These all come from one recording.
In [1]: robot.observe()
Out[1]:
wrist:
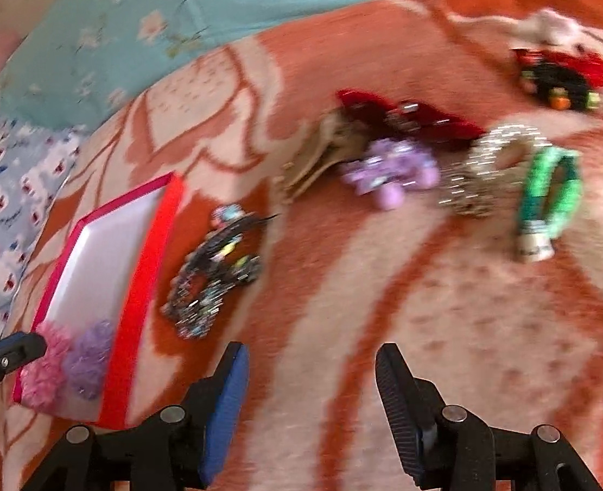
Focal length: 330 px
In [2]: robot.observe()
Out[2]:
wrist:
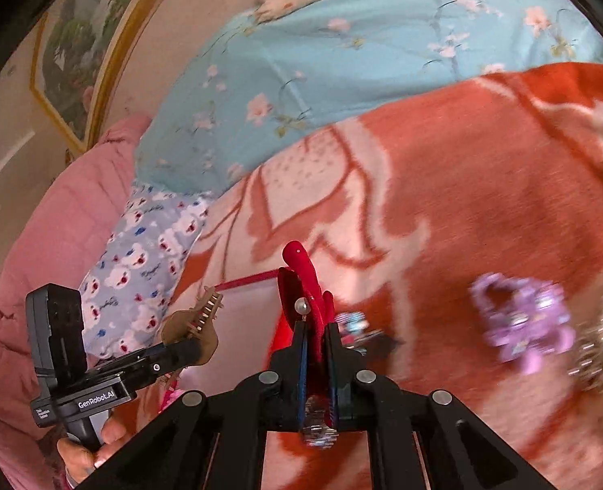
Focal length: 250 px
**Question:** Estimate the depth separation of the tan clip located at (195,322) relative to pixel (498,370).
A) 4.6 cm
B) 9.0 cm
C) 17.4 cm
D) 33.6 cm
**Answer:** B

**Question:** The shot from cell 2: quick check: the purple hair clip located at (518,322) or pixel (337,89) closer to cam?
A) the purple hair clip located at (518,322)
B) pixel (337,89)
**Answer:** A

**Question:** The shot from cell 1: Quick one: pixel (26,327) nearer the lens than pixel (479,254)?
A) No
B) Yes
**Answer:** A

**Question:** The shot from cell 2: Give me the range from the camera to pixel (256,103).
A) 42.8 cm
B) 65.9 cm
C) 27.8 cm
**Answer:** A

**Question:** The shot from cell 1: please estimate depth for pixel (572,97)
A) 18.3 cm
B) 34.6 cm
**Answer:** A

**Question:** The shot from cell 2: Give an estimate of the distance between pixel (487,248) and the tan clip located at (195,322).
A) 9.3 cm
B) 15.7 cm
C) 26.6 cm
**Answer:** C

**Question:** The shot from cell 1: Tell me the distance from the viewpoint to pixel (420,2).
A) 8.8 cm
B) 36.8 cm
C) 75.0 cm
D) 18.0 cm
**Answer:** B

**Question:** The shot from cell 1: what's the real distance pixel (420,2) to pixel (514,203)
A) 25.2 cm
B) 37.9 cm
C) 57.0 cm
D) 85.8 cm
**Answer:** B

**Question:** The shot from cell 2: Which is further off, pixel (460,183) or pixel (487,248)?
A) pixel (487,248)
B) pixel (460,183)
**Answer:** B

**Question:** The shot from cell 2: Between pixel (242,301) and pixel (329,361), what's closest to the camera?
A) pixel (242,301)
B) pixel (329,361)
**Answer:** B

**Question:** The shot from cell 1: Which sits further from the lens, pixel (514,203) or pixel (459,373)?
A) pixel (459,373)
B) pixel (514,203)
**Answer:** B

